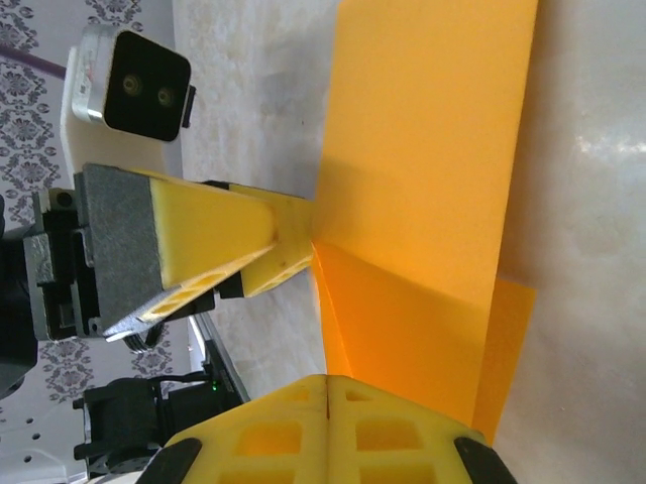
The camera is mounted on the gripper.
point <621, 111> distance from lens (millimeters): 81
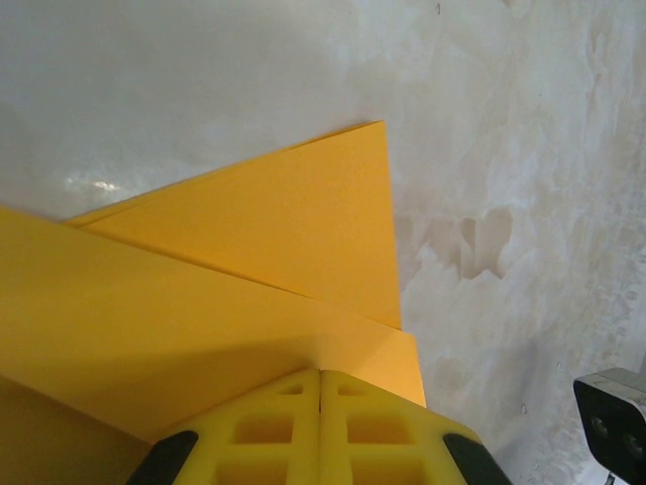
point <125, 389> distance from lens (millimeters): 61
